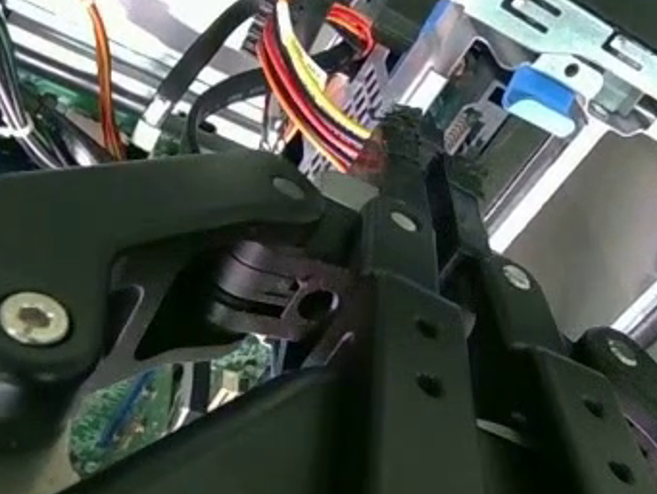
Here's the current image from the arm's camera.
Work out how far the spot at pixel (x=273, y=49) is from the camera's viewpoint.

174 mm

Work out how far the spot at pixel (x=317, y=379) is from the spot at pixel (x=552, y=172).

120 mm

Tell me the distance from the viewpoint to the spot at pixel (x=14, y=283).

73 mm

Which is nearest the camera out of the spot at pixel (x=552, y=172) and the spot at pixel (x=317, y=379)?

The spot at pixel (x=317, y=379)

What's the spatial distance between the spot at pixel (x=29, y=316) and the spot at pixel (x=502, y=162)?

137 mm

